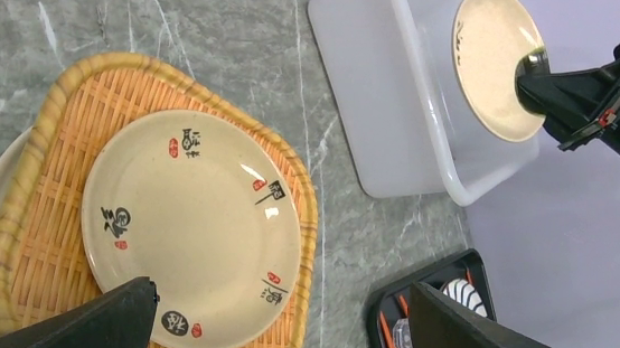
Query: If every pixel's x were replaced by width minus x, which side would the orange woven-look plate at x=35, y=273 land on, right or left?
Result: Right.
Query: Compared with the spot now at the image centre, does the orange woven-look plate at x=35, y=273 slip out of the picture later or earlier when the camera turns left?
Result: Later.
